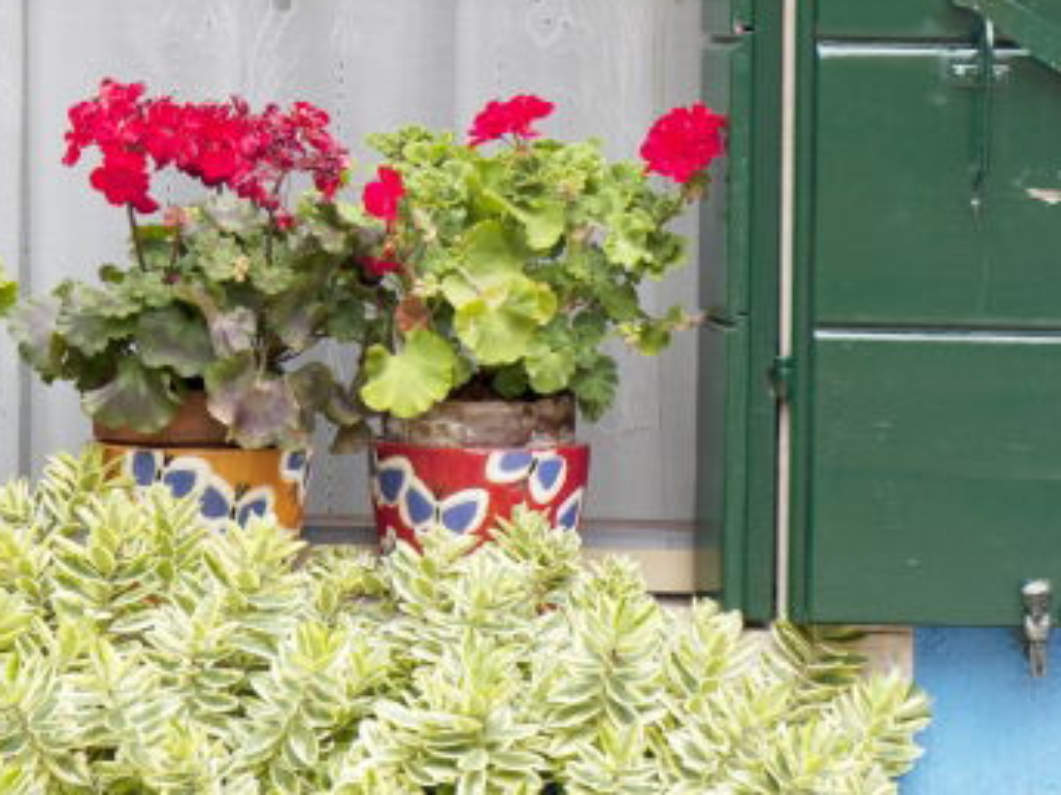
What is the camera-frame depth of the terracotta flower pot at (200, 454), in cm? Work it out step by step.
Edges: (93, 438), (307, 470)
Physical size across the line of sight ≈ 23.9 cm
Apparent size = sqrt((307 - 93)^2 + (470 - 438)^2) = 216 px
Focal length ≈ 3350 px
Depth = focal length * physical size / apparent size = 3350 * 23.9 / 216 = 370.7 cm
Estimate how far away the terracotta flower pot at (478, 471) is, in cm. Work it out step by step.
Edges: (369, 476), (589, 462)
Physical size across the line of sight ≈ 24.1 cm
Apparent size = sqrt((589 - 369)^2 + (476 - 462)^2) = 220 px
Depth = focal length * physical size / apparent size = 3350 * 24.1 / 220 = 367.0 cm
